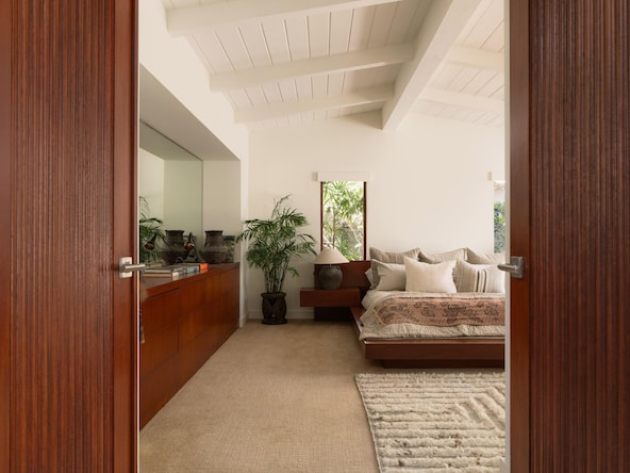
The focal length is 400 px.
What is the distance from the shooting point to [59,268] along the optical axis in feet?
3.00

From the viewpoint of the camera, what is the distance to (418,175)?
18.2 feet

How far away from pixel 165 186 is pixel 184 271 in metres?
1.07

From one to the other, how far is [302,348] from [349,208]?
2.32m

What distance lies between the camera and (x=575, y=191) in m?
0.92

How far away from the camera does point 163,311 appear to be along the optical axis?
2.59 metres

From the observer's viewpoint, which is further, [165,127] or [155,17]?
[165,127]

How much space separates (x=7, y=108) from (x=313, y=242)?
4.72 meters

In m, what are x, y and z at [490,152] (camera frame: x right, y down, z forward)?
(2.44, -1.16, 5.55)

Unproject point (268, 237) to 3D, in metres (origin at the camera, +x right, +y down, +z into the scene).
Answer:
(-0.59, 0.01, 5.13)

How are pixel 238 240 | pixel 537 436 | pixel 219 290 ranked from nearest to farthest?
pixel 537 436 → pixel 219 290 → pixel 238 240

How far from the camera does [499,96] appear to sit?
4.71 metres

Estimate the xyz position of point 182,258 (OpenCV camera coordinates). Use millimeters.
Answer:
(-1325, 219, 4053)

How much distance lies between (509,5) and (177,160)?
3.53 m

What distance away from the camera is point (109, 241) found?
44.4 inches

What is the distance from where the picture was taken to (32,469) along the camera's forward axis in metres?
0.84

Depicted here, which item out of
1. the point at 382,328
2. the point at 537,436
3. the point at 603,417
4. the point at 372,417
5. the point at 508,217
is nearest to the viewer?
the point at 603,417

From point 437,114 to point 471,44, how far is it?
1920 millimetres

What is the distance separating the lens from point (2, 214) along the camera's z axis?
73 centimetres

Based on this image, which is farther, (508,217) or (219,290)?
(219,290)

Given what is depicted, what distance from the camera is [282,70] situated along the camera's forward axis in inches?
139

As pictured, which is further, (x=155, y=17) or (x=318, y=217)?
(x=318, y=217)

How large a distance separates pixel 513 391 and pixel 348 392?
168 cm
